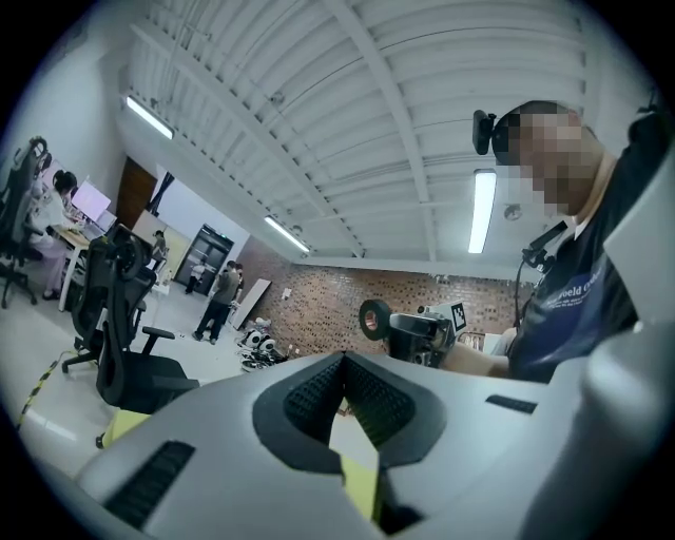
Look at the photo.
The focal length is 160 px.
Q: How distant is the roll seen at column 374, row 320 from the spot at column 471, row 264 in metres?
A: 2.88 m
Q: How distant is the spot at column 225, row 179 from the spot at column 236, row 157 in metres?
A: 0.72 m
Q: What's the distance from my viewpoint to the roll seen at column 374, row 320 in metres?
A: 0.28 m
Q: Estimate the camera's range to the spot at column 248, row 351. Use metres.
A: 2.83 m
